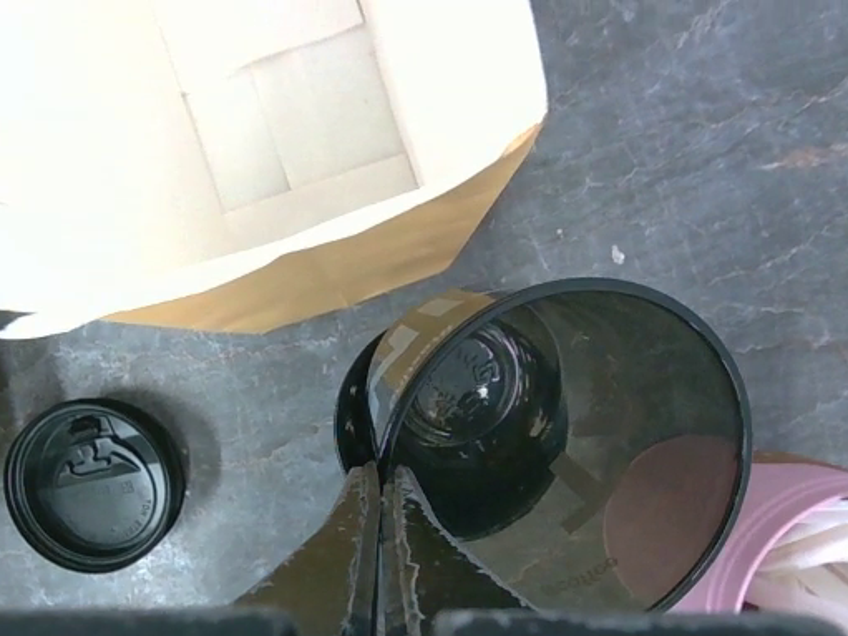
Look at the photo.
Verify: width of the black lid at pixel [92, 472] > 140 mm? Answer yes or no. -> No.
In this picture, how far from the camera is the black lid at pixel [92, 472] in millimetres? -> Roughly 386 mm.
